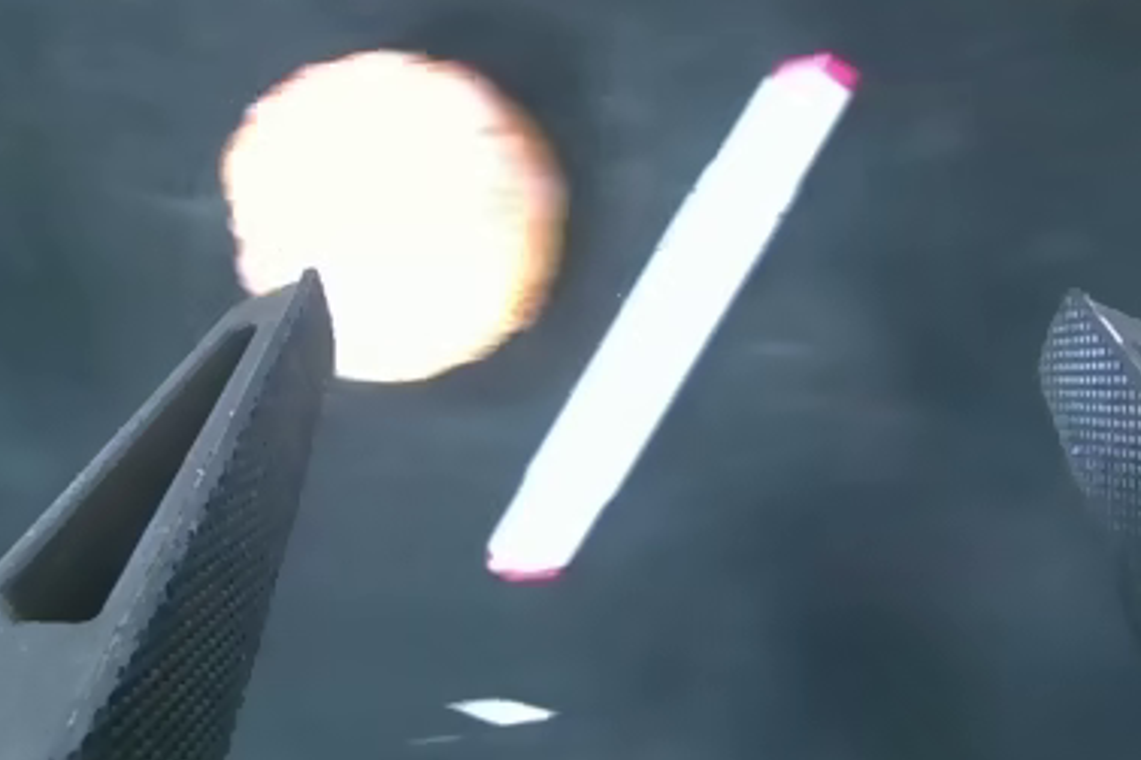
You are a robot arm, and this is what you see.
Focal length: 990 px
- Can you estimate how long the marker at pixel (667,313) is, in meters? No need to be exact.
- 0.17 meters
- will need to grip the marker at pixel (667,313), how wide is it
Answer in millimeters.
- 24 millimeters
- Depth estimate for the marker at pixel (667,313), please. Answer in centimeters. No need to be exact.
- 25 centimeters
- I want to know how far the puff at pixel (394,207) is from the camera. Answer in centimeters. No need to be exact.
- 23 centimeters
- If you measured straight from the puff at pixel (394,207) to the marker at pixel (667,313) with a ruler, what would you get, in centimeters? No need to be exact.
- 7 centimeters
